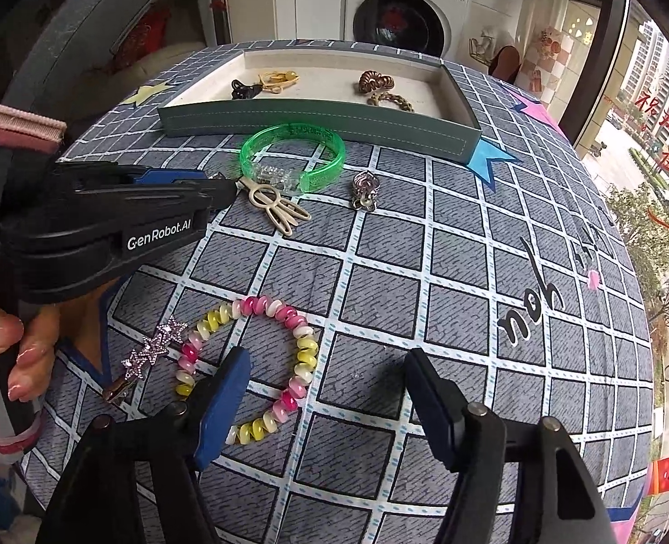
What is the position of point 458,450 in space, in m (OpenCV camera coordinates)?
(0.035, 0.049, 0.061)

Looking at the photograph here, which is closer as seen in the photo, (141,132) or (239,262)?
(239,262)

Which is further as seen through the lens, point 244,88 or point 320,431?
point 244,88

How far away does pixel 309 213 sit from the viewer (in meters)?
0.168

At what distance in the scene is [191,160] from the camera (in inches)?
7.71

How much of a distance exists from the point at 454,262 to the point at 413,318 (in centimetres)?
4.6

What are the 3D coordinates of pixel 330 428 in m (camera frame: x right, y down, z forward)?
(-0.001, 0.067, 0.107)

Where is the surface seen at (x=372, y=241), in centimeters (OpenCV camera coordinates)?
(2.2, -1.8, 15.8)

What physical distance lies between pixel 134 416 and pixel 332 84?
352 millimetres

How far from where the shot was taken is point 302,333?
0.123m

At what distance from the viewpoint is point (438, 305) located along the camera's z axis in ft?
0.454

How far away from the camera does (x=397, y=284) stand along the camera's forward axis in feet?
0.472

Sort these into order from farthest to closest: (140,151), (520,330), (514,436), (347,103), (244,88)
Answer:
(244,88)
(140,151)
(347,103)
(520,330)
(514,436)

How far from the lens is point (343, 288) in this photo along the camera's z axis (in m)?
0.141

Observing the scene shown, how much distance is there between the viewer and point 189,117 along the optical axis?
200 millimetres

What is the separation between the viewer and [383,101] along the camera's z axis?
25.0cm

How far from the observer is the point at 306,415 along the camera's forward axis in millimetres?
109

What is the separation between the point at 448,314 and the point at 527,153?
0.238 meters

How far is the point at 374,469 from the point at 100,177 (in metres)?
0.195

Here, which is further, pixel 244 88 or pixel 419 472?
pixel 244 88

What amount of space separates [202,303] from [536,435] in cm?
15.5

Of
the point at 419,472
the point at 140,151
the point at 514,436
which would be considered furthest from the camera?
the point at 140,151

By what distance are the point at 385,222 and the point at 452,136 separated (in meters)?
0.099
